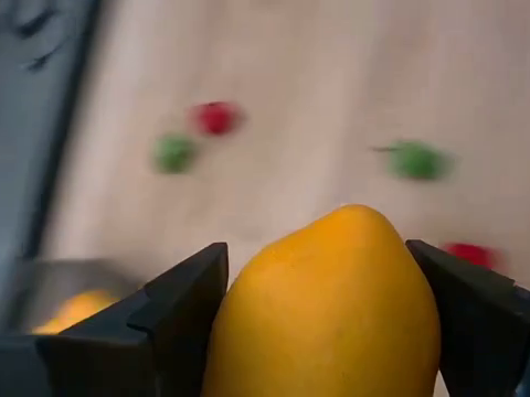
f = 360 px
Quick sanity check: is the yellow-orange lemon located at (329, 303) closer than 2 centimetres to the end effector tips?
No.
